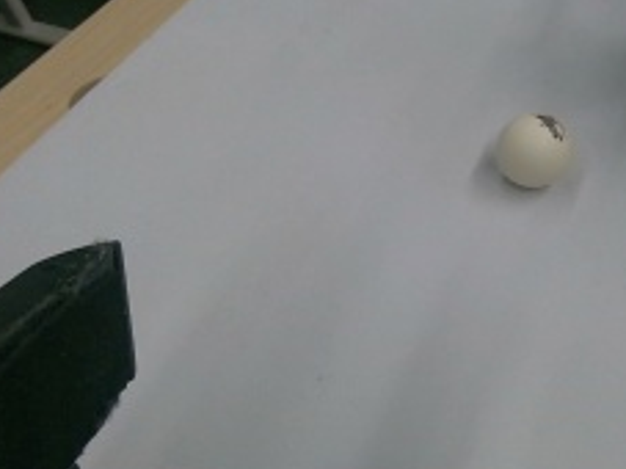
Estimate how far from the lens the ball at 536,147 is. 0.295 m
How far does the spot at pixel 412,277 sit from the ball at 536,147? 0.092 m
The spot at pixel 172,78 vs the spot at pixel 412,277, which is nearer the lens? the spot at pixel 412,277
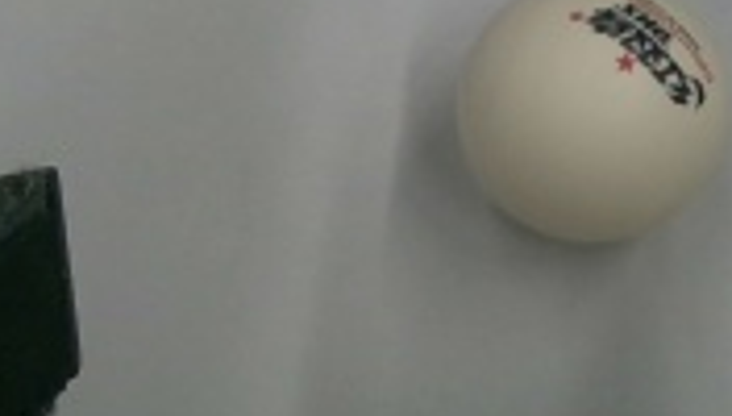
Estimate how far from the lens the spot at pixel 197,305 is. 0.157 m
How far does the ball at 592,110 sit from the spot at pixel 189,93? 0.081 m
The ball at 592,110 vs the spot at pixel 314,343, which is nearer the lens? the ball at 592,110
